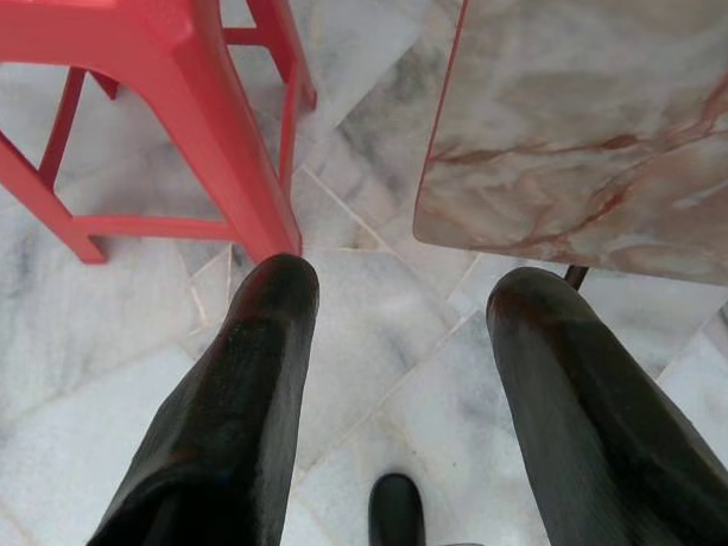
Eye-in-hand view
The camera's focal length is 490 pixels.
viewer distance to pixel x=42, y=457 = 65cm.
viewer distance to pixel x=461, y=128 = 31cm.
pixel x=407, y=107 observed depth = 82cm.
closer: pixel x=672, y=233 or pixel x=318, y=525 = Pixel x=672, y=233.
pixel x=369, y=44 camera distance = 87cm.
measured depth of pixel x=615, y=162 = 32cm.
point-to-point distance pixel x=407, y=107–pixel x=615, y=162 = 56cm.
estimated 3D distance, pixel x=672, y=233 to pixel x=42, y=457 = 78cm.
